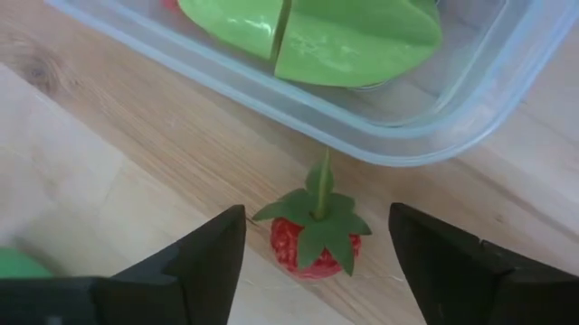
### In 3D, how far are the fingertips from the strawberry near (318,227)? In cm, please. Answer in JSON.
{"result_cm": 0.6}

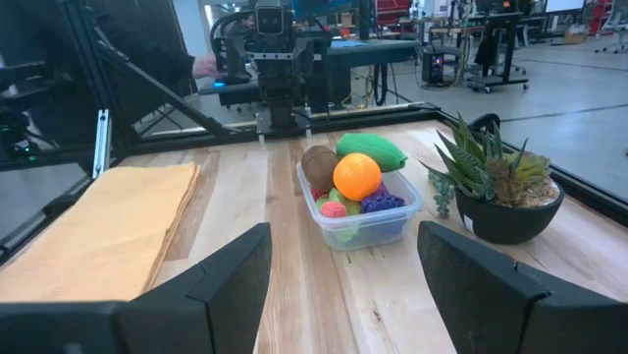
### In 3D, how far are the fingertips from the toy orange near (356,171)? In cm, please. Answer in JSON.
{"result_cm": 24.3}

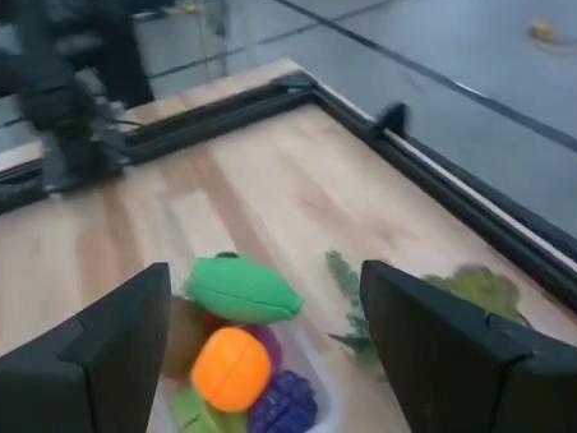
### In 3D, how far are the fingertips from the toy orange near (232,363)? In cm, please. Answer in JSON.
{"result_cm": 18.1}

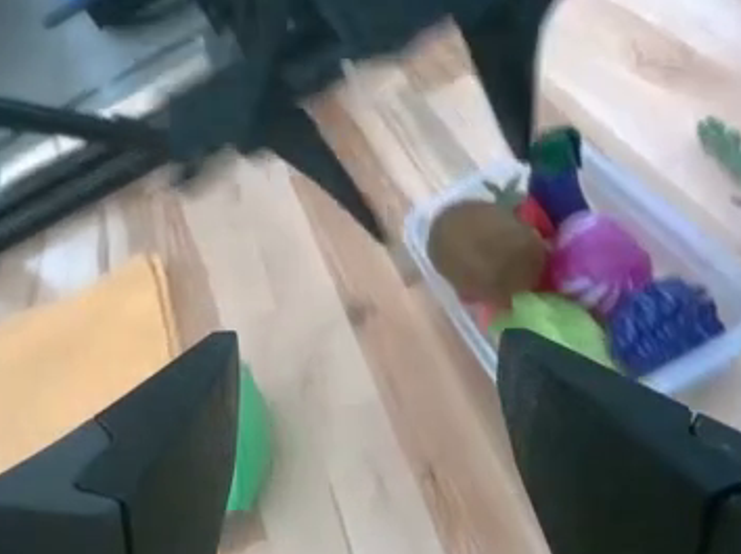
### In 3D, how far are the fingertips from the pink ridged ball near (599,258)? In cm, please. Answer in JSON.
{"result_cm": 27.5}

